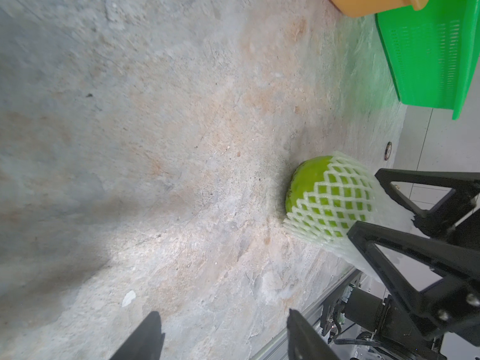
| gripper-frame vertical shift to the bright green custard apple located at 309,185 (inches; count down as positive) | -0.4 |
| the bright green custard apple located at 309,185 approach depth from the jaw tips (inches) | 4.4 |
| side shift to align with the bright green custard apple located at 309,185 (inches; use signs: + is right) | 3.0 |
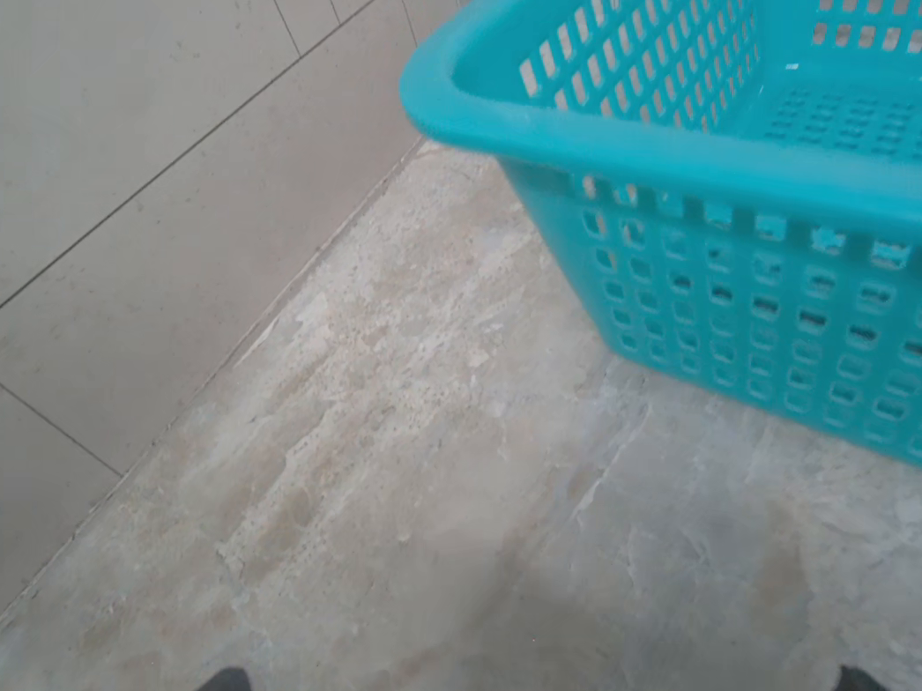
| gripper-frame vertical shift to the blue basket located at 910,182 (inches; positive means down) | -2.7 |
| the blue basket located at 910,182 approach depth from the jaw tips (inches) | 1.2 |
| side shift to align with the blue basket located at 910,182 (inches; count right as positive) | 2.3 |
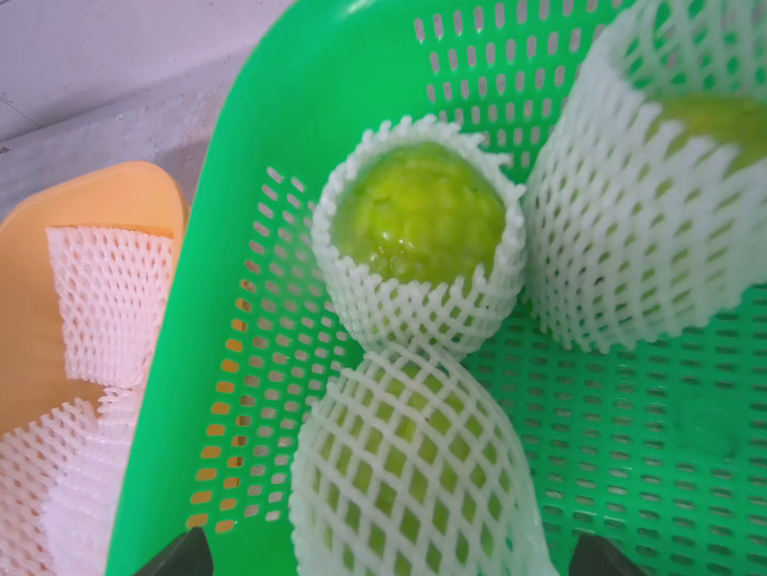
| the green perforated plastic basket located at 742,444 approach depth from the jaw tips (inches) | 2.2 |
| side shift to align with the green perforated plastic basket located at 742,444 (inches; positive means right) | 5.6 |
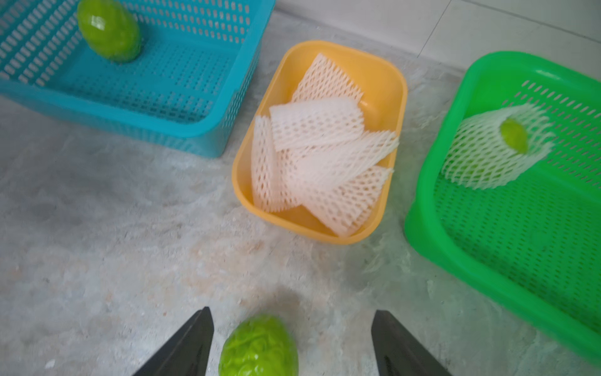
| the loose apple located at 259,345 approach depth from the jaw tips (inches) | 1.9 |
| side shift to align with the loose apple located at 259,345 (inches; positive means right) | -1.1 |
